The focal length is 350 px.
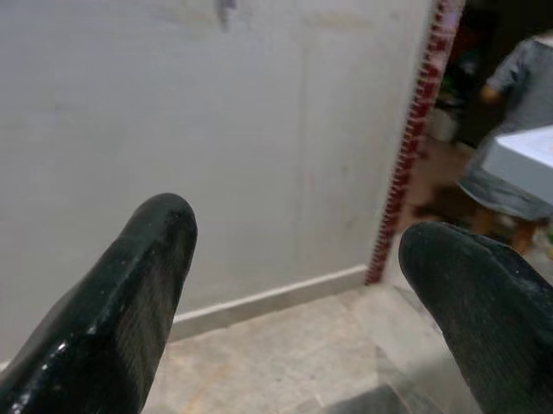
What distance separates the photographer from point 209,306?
93.7cm

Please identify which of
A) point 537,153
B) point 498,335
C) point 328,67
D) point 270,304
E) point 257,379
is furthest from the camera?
point 270,304

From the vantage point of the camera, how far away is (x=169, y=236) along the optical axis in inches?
3.16

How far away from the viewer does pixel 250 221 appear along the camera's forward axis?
849mm

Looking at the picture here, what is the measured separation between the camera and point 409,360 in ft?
3.057

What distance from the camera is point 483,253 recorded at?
0.244 ft

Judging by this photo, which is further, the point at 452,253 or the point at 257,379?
the point at 257,379

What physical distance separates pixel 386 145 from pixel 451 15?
1.034ft

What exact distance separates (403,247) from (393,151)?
879 mm

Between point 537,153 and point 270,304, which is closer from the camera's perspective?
point 537,153

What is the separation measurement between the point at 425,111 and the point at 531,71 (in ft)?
2.228

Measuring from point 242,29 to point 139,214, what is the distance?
2.107 feet

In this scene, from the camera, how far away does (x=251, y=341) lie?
0.951m

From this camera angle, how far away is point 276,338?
0.966 metres

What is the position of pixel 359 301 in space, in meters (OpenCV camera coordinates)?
(0.252, 0.296, 1.090)

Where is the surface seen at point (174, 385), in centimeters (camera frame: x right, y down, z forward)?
(-25.0, 43.5, 84.4)

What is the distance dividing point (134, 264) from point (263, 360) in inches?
36.65

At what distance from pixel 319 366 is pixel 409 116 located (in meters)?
0.676

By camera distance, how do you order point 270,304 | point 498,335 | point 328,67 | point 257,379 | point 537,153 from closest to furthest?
point 498,335 → point 537,153 → point 328,67 → point 257,379 → point 270,304

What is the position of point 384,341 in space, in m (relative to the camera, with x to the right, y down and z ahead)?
(0.297, 0.377, 0.977)

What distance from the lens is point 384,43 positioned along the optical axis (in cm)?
77.6

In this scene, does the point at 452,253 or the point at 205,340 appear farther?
the point at 205,340

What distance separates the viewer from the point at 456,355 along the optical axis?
81 millimetres
